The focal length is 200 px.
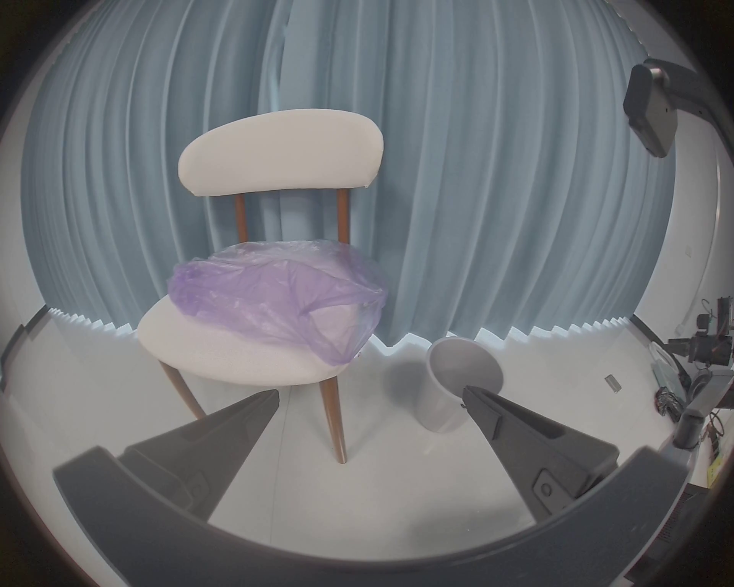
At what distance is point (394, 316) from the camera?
70.7 centimetres

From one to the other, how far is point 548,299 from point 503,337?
0.291 meters

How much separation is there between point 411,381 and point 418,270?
1.342 ft

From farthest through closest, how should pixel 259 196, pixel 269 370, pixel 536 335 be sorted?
pixel 536 335, pixel 259 196, pixel 269 370

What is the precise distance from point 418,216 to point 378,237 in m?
0.161

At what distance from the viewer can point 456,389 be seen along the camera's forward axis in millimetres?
620

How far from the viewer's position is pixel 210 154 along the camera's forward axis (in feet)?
1.023

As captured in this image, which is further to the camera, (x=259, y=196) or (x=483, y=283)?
(x=483, y=283)

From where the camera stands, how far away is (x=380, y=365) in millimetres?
739

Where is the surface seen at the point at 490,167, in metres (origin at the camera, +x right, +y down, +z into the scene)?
(0.351, -0.359, 0.446)

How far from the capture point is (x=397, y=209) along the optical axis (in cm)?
57.4

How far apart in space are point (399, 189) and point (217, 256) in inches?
19.95

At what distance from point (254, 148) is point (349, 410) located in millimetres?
758

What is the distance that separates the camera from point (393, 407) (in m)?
0.597

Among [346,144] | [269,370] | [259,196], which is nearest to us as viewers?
[269,370]

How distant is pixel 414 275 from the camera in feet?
2.240

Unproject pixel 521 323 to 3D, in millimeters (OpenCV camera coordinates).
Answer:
(785, 154, 840)

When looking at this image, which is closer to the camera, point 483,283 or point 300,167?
point 300,167

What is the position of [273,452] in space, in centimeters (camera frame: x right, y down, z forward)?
(-25.0, 42.4, 40.9)

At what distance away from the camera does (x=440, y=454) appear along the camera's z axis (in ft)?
1.489

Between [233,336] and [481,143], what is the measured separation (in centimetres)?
71.3

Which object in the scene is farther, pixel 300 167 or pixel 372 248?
pixel 372 248

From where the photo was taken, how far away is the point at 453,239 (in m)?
0.621
